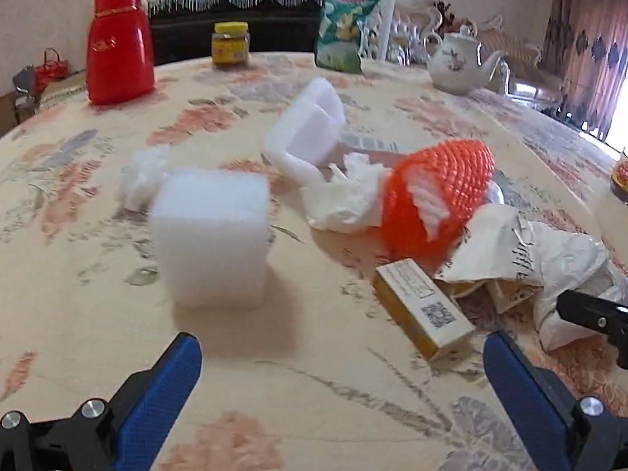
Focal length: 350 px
> Determine the physical width of the carton seen at [422, 308]. Measure in cm. No need to be exact.
3
> Using depth, how far is the red thermos seen at [119, 42] from the white teapot seen at [458, 58] (cm)? No need to be exact.
69
